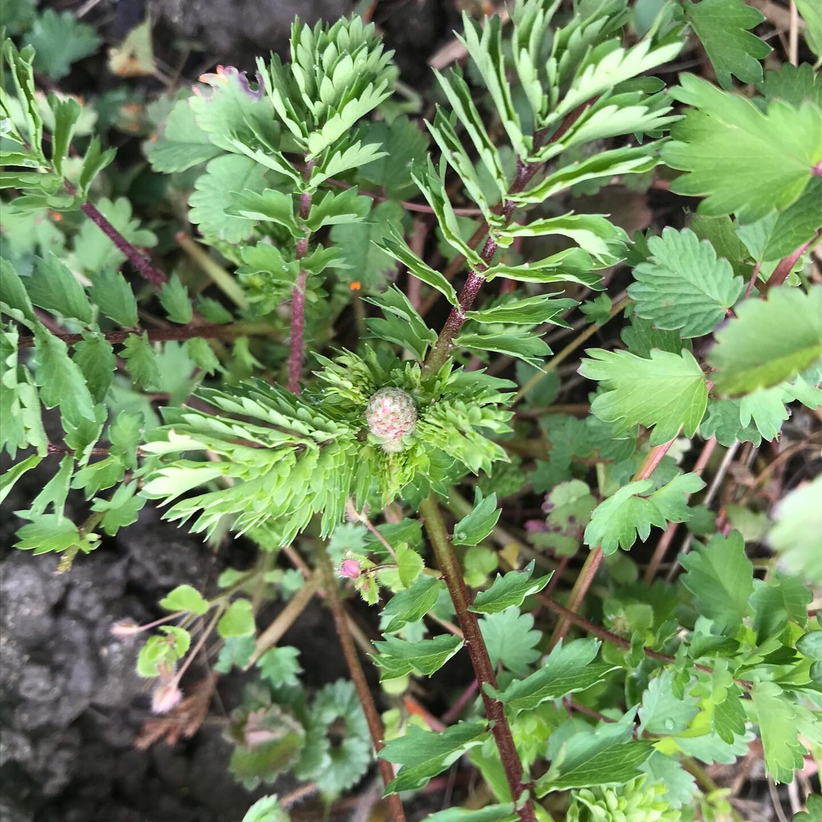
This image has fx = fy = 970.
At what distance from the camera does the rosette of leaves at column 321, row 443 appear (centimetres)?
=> ~17.9 cm
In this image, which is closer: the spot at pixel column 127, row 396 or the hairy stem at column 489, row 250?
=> the hairy stem at column 489, row 250
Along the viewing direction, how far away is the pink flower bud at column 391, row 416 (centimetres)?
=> ~17.9 cm
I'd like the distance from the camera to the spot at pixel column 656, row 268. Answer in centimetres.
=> ~18.7 cm
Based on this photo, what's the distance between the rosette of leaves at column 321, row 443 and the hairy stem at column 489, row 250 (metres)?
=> ~0.047 m
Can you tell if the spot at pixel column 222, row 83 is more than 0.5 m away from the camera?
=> no
